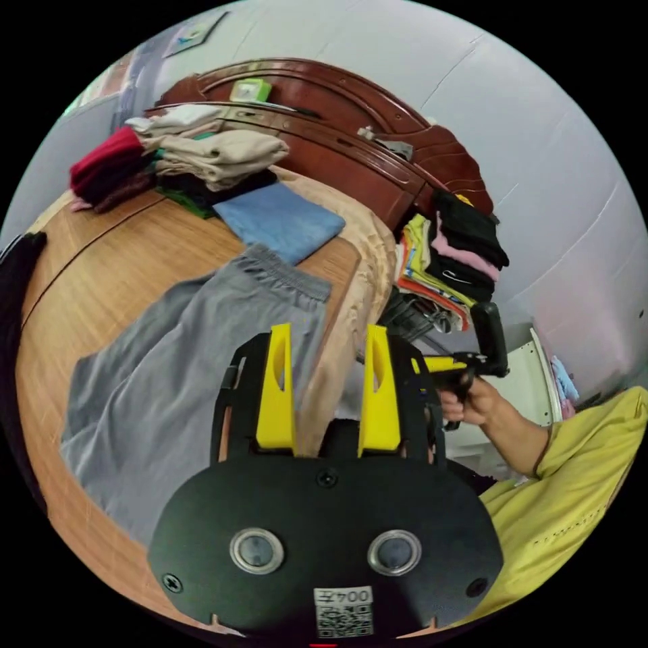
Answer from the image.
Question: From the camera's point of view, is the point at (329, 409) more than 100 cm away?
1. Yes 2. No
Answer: 2

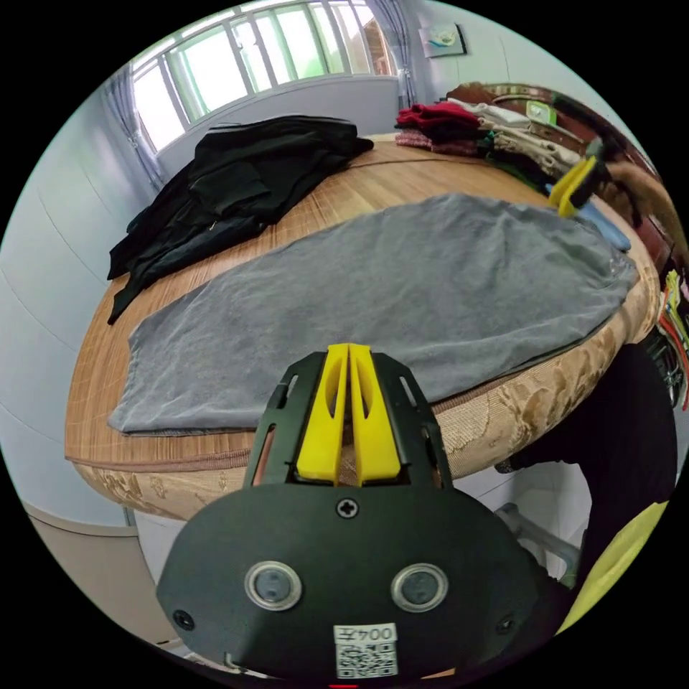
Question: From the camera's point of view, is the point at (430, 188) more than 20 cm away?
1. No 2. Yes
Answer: 2

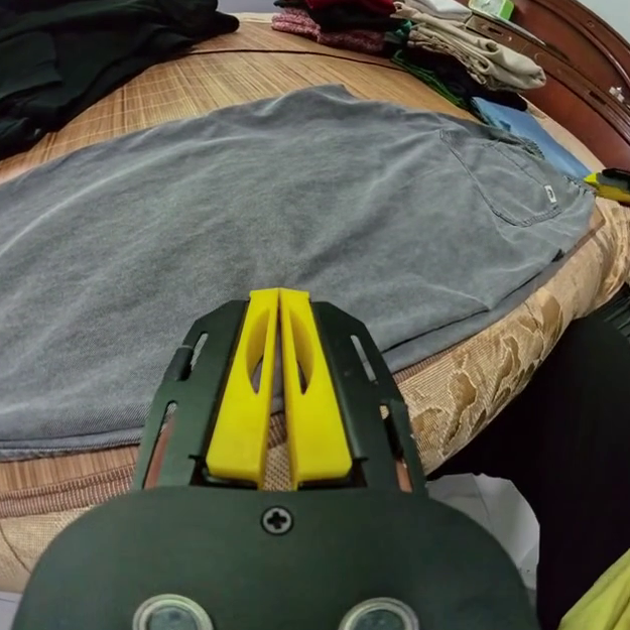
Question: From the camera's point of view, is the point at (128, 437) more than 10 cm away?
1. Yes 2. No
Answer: 1

